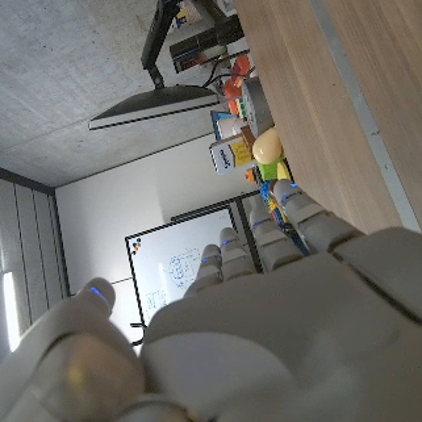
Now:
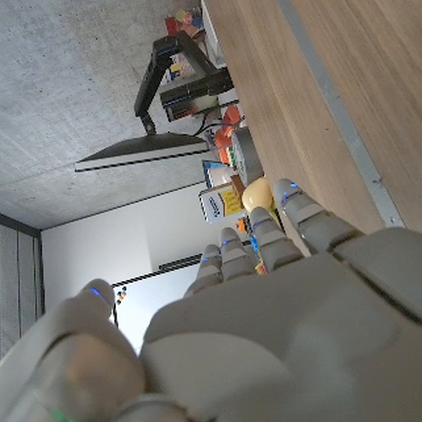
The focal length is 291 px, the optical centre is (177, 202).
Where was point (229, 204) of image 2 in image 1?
[239, 156]
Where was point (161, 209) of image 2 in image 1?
[170, 163]
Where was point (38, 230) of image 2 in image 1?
[52, 188]
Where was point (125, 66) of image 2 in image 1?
[129, 14]
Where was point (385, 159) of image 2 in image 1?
[383, 114]
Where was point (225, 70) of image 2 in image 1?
[235, 18]
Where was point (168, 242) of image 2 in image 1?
[180, 194]
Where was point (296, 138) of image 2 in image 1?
[306, 92]
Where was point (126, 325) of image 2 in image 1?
[143, 273]
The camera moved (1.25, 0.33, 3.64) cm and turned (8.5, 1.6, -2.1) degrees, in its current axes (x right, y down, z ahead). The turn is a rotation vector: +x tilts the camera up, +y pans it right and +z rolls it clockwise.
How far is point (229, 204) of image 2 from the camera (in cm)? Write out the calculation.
Match in image 1: (239, 156)
Lens distortion: small
With the camera's turn undone = (239, 156) rotated by (-8.5, -1.6, 2.1) degrees = (231, 202)
Disparity in x = 231 − 229 = 2 px, too small to triangulate
Depth by eye ≈ 90.9 cm
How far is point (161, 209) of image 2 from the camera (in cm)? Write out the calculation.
Match in image 1: (170, 163)
Lens distortion: small
With the camera's turn undone = (170, 163) rotated by (-8.5, -1.6, 2.1) degrees = (163, 206)
Disparity in y = 206 − 209 = -3 px, too small to triangulate
Depth by eye ≈ 238.5 cm
